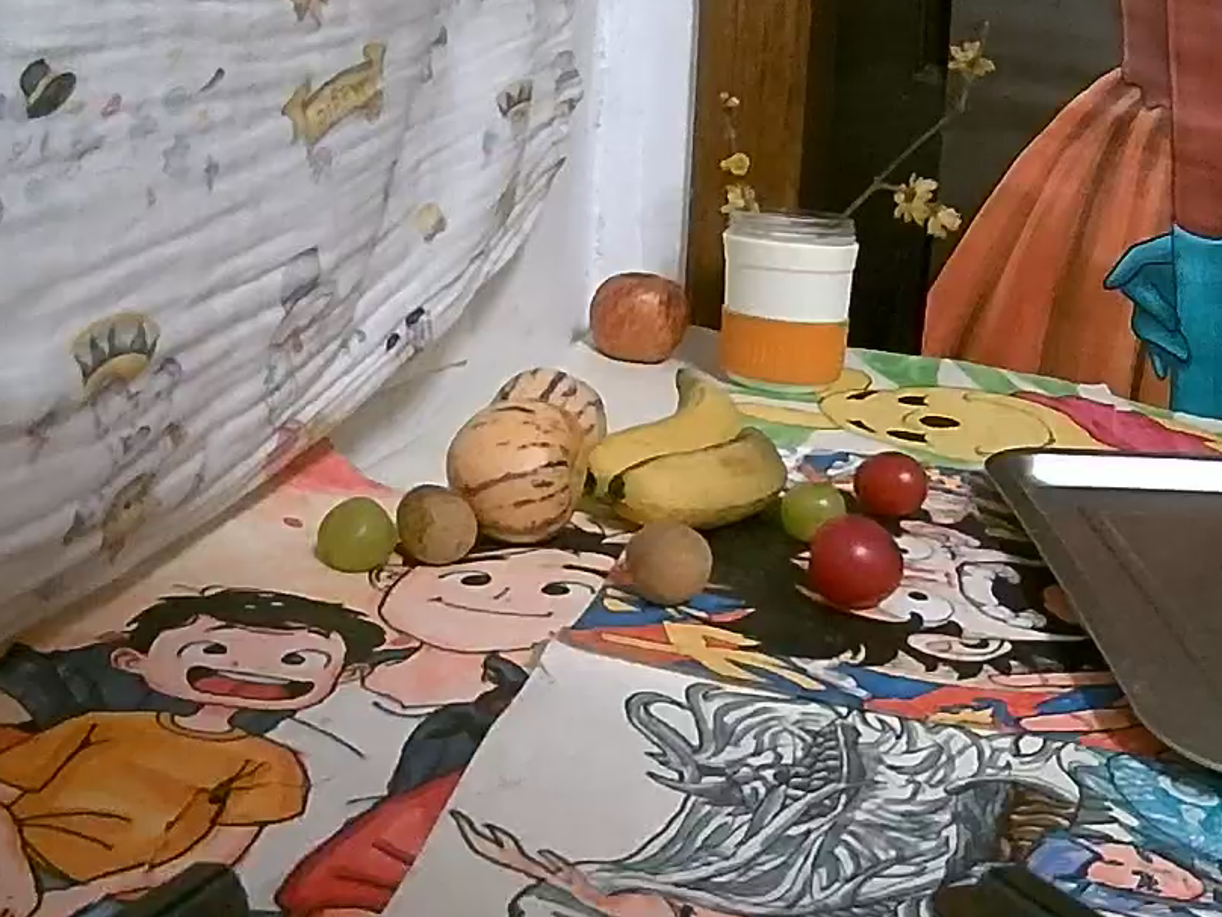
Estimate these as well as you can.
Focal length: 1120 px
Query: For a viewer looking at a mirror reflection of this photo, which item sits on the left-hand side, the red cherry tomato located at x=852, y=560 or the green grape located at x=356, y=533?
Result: the red cherry tomato
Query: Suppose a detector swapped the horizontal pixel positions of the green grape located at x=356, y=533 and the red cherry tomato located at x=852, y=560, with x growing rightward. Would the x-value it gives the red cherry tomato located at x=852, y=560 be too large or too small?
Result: too small
